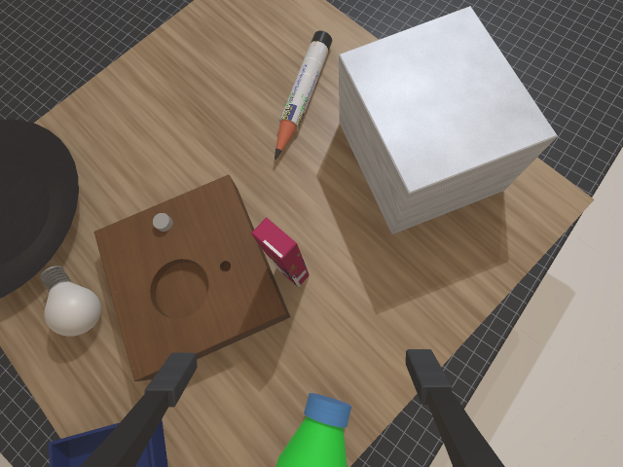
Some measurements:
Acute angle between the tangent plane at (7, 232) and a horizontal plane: 0°
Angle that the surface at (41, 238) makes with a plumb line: 66°
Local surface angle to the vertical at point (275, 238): 90°
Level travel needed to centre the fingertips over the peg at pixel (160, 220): 156 millimeters
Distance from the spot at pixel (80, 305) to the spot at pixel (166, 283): 62 millimeters
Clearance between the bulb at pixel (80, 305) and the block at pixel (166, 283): 16 millimeters
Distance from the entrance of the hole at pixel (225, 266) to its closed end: 8 millimeters
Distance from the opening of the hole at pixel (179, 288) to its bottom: 10 millimeters
